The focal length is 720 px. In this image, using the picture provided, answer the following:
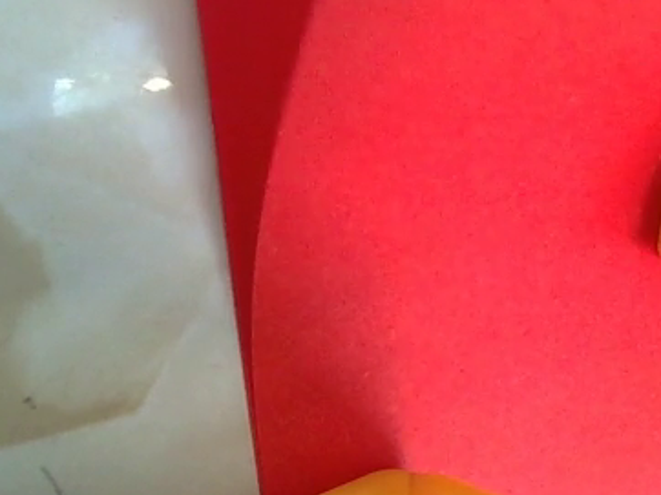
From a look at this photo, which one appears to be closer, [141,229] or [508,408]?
[141,229]

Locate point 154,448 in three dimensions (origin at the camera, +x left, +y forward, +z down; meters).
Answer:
(0.018, 0.076, 0.021)

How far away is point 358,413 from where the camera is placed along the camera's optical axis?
0.282 ft

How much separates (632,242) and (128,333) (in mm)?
75

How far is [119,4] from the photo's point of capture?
6.6 cm

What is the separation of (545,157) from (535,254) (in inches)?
0.52

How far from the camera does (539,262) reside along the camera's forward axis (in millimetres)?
96

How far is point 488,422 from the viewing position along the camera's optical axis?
0.10 meters

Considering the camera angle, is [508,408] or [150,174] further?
[508,408]

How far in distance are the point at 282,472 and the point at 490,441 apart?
31 millimetres

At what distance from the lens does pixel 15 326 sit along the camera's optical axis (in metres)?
0.07

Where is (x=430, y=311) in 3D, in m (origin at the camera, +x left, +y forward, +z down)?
(-0.012, 0.088, 0.008)

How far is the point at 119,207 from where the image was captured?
69mm

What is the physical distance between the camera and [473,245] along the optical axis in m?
0.09

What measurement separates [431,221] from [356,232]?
1.0 cm

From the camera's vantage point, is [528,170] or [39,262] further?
[528,170]

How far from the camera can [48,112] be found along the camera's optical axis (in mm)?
65
